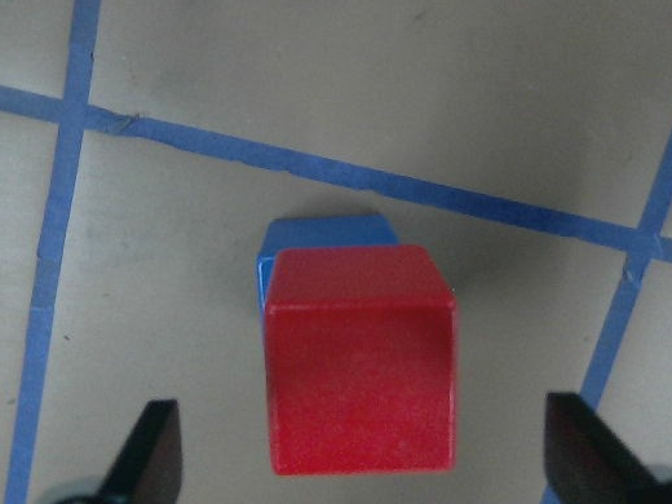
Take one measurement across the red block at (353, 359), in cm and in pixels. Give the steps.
True size ~ 4.7 cm
Endpoints: (267, 361), (455, 357)
Size in the image = sqrt((455 - 267)**2 + (361 - 357)**2) = 188 px
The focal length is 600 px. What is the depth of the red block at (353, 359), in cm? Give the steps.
Depth = focal length * true size / size in the image = 600 * 4.7 / 188 = 15.0 cm
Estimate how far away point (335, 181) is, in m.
0.24
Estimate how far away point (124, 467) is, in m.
0.12
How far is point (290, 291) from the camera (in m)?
0.15
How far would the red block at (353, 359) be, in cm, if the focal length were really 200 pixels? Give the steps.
Depth = focal length * true size / size in the image = 200 * 4.7 / 188 = 5.0 cm
